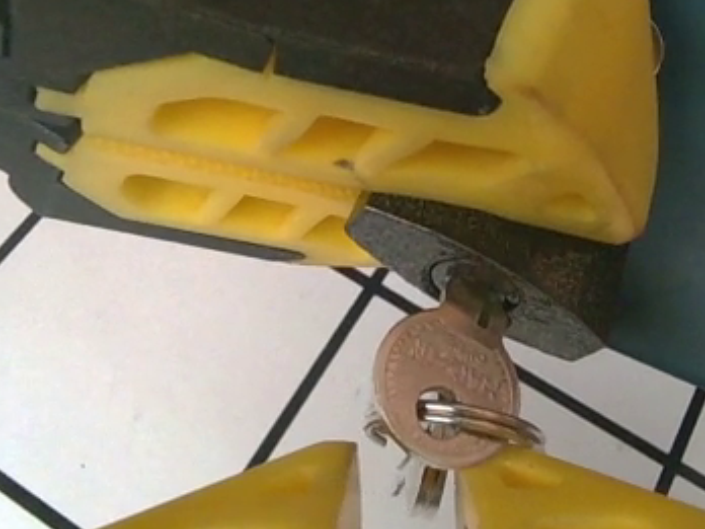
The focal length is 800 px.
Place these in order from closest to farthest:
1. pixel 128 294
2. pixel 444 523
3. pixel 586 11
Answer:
1. pixel 586 11
2. pixel 444 523
3. pixel 128 294

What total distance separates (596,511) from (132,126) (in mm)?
55

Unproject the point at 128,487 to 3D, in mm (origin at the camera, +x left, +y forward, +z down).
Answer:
(60, 223, 59)

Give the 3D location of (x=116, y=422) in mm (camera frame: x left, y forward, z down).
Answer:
(65, 229, 43)

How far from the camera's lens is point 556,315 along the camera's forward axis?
8.8 cm

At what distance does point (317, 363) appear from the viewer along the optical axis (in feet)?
0.775

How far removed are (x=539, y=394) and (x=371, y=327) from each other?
0.173 ft

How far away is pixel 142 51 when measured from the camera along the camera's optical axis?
0.063 metres

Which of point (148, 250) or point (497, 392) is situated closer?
point (497, 392)

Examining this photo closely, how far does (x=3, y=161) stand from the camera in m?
0.091

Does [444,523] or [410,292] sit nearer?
[444,523]

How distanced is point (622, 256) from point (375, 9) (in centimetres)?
4.7

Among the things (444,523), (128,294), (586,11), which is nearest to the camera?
(586,11)

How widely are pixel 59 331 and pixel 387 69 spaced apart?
198 millimetres

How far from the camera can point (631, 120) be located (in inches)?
3.27

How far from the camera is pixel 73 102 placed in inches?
2.86

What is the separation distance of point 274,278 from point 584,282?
16.4 centimetres

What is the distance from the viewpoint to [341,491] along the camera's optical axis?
79mm

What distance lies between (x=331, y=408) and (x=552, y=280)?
0.502 feet

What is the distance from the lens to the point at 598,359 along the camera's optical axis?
239 mm

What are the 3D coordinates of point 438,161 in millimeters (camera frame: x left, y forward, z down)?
(-9, 79, -10)

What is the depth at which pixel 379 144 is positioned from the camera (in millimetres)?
76

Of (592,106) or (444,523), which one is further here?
(444,523)
